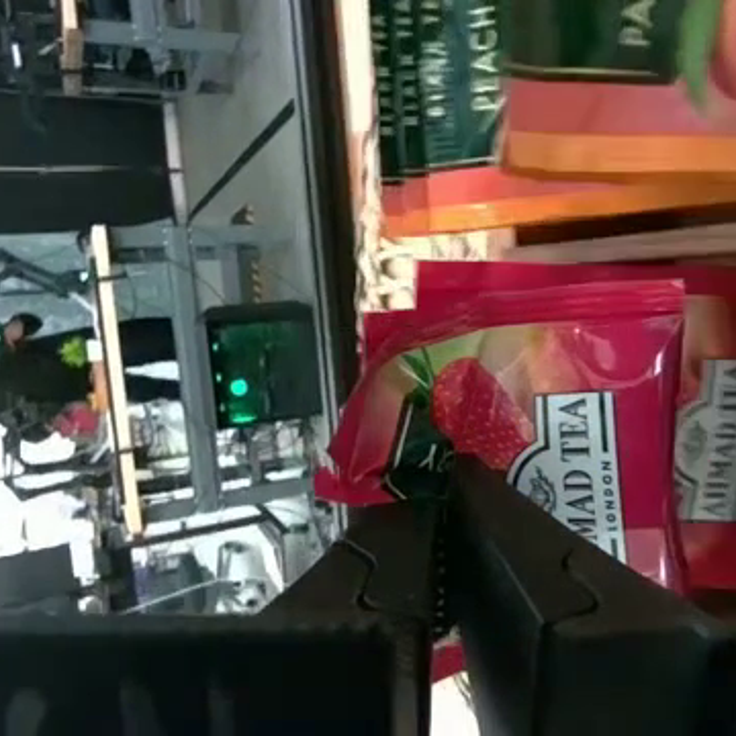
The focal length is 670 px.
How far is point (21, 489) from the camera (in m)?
2.955
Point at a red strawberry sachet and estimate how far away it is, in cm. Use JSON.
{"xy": [514, 377], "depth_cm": 10.4}
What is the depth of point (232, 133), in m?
3.336
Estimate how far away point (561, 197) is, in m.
0.114
